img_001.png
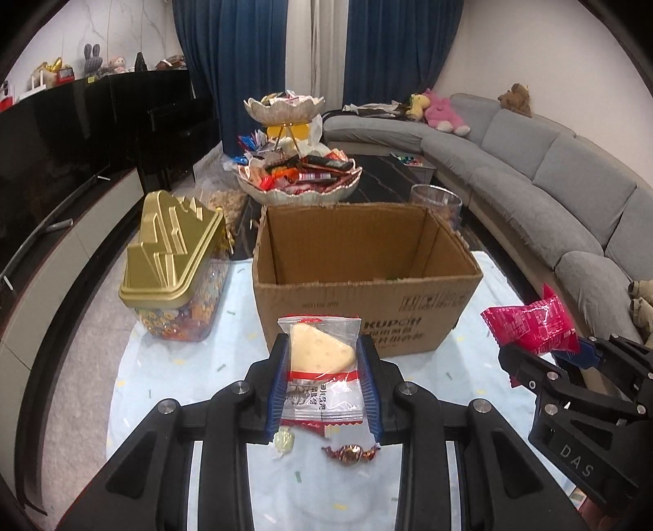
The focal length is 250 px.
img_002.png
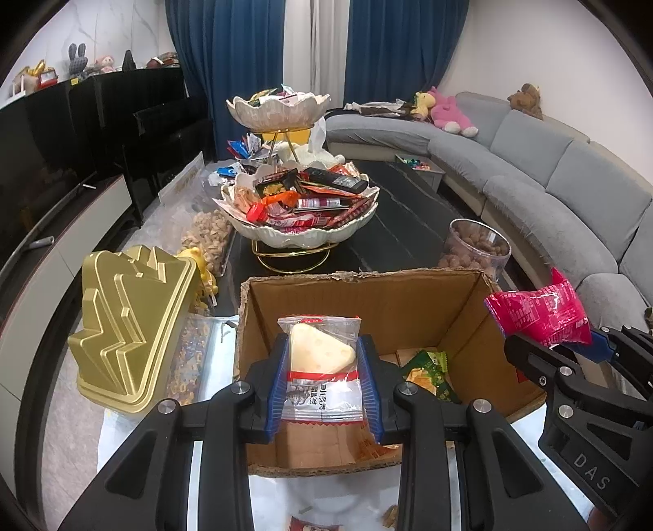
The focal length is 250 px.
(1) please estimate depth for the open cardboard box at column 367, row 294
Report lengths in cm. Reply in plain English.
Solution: The open cardboard box at column 367, row 294 is at a depth of 22 cm.
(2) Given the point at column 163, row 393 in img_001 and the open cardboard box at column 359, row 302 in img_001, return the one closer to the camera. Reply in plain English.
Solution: Out of the point at column 163, row 393 in img_001 and the open cardboard box at column 359, row 302 in img_001, closest to the camera is the open cardboard box at column 359, row 302 in img_001.
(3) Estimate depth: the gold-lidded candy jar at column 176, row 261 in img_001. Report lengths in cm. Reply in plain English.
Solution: The gold-lidded candy jar at column 176, row 261 in img_001 lies at roughly 28 cm from the camera.
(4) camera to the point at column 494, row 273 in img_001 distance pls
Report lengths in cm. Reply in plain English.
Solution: In camera coordinates, the point at column 494, row 273 in img_001 has a depth of 44 cm.
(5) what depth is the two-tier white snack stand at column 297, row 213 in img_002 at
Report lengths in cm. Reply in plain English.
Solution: The two-tier white snack stand at column 297, row 213 in img_002 is at a depth of 38 cm.
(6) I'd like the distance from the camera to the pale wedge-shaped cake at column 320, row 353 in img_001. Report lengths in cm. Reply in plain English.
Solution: The distance from the camera to the pale wedge-shaped cake at column 320, row 353 in img_001 is 11 cm.
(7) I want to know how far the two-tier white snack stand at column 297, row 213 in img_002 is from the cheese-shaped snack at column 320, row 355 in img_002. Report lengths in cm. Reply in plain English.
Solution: The segment joining the two-tier white snack stand at column 297, row 213 in img_002 and the cheese-shaped snack at column 320, row 355 in img_002 has a length of 30 cm.
